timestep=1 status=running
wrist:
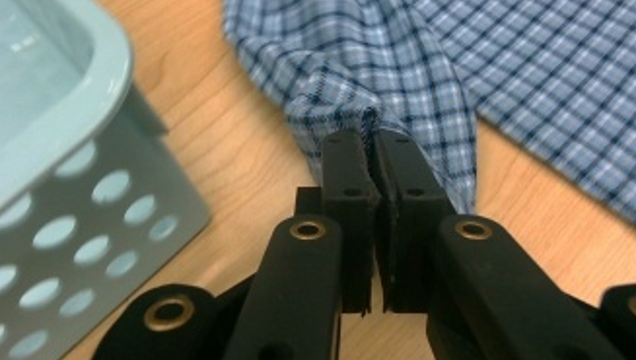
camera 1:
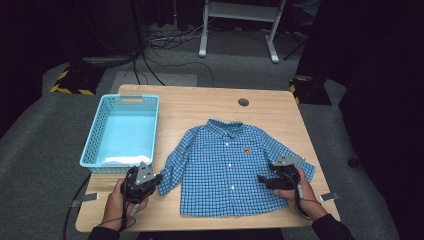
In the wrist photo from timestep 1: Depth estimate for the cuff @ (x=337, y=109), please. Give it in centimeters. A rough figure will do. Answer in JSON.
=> {"value_cm": 14}
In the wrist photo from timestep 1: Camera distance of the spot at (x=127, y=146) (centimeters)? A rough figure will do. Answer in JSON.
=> {"value_cm": 10}
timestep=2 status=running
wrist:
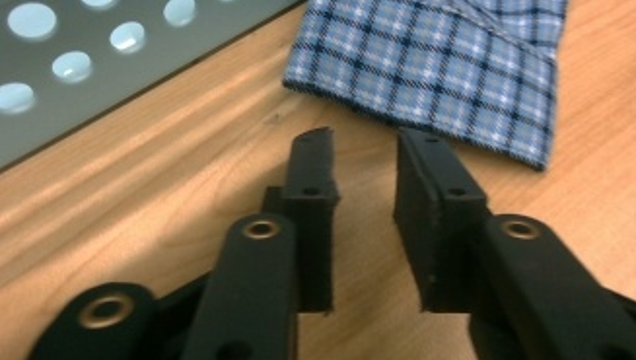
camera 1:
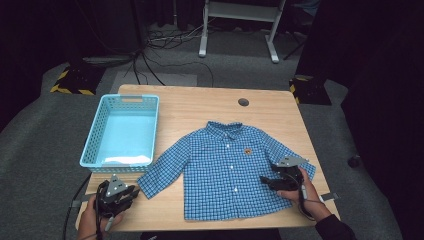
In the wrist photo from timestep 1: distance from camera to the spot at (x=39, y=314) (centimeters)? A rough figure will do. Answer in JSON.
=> {"value_cm": 11}
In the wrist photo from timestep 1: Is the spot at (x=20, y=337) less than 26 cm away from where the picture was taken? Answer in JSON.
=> {"value": true}
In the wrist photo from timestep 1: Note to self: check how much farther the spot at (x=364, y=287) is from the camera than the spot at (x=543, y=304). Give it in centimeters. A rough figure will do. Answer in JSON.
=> {"value_cm": 3}
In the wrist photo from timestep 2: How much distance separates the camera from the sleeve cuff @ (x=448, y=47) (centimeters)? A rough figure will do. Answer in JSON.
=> {"value_cm": 12}
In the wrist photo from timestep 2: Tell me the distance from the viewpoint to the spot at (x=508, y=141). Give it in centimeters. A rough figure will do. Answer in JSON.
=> {"value_cm": 11}
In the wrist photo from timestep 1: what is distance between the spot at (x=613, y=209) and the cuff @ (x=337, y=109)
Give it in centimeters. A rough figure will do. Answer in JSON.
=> {"value_cm": 10}
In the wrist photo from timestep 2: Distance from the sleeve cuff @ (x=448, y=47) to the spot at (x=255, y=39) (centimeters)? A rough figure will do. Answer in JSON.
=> {"value_cm": 6}
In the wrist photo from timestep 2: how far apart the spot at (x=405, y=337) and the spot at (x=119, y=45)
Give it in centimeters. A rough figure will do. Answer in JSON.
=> {"value_cm": 10}
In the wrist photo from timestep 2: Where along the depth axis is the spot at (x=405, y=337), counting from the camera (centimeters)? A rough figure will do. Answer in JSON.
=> {"value_cm": 10}
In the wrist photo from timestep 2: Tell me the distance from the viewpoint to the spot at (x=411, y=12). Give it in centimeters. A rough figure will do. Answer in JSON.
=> {"value_cm": 12}
